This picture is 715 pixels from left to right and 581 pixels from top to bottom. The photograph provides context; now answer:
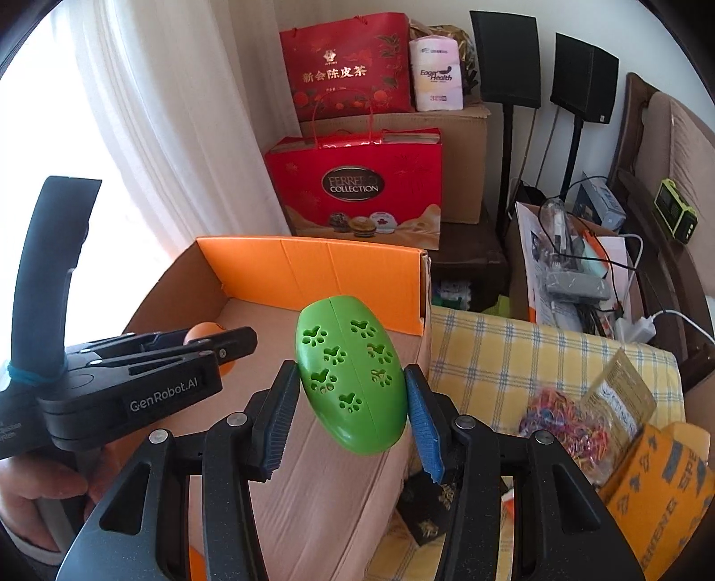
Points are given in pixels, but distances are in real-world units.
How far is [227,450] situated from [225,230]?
406mm

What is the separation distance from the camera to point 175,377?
8.5cm

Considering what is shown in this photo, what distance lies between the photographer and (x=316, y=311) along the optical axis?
0.405 feet

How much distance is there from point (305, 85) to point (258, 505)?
2.024 feet

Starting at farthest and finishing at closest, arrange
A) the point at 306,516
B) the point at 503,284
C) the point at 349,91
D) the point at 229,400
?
the point at 503,284 > the point at 349,91 > the point at 229,400 > the point at 306,516

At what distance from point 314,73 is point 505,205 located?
2.054 ft

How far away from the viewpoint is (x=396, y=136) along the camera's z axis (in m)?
0.41

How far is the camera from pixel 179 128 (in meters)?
0.25

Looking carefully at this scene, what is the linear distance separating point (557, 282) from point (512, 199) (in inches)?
17.65

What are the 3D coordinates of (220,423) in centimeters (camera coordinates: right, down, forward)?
(-3.8, 3.7, 6.8)

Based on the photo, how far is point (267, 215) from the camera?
1.381ft

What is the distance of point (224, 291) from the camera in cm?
30.9

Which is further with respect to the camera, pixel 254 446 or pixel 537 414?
pixel 537 414

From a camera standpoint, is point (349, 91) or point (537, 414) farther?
point (349, 91)

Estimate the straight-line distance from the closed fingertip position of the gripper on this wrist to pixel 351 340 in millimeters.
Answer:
27

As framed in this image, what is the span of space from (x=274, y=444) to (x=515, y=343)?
22.8 centimetres

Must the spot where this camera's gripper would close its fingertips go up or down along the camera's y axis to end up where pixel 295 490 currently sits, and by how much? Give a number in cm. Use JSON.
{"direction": "down", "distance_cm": 11.5}

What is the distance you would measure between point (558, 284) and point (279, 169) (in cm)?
56.3

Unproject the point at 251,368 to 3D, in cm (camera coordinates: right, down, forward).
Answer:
(-9.8, 7.0, 25.3)

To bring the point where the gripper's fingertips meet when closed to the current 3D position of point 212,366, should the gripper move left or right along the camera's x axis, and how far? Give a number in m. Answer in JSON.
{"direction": "left", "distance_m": 0.058}

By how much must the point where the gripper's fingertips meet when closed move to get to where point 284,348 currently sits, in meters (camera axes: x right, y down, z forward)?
(-0.066, 0.014, 0.132)

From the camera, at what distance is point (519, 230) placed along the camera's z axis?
469 millimetres

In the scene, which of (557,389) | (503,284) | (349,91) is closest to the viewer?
(557,389)

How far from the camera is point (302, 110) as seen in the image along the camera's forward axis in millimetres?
447

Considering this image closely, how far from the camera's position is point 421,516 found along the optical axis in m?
0.13

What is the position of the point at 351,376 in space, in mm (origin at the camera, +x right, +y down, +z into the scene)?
(0, 30, 100)
